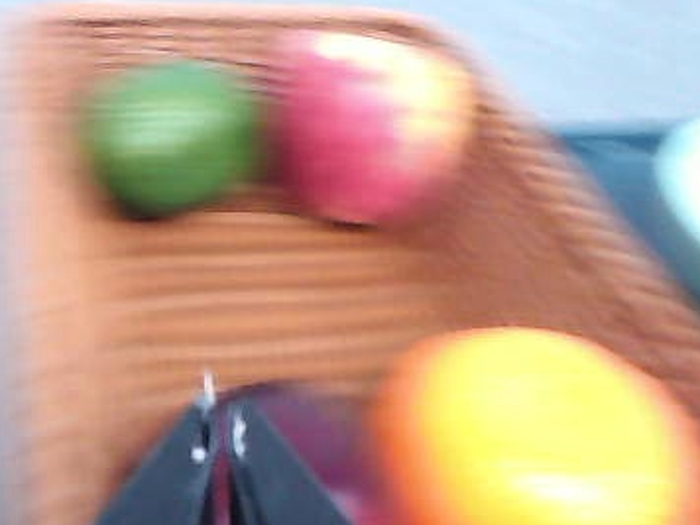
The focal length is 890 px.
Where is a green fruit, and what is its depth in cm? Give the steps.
Location: (168, 134)
Opposite edges: (91, 162), (257, 107)
Size in pixels = sqrt((257 - 91)^2 + (162 - 107)^2) = 175 px
Actual size ≈ 6.7 cm
Depth = focal length * actual size / size in pixels = 890 * 6.7 / 175 = 34.1 cm
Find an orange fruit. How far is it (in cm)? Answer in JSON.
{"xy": [539, 474], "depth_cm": 21.3}
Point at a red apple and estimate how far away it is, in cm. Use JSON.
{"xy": [362, 120], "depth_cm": 32.5}
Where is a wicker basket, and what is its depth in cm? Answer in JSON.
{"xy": [69, 337], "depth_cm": 23.6}
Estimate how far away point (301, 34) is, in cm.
39.7
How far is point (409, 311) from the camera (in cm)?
33.5
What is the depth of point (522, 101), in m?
0.490
